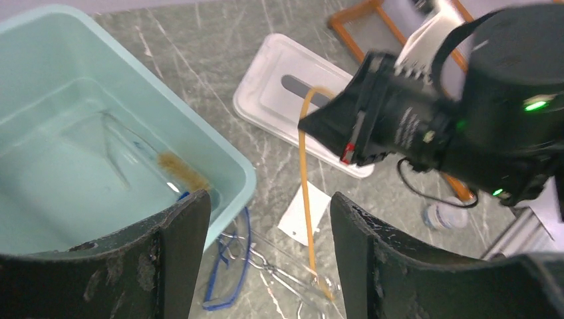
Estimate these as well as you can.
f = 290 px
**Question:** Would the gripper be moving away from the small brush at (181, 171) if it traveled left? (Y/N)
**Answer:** N.

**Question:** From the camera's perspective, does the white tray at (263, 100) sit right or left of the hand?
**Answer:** Left.

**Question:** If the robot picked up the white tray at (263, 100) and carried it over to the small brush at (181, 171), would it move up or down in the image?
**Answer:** Down.

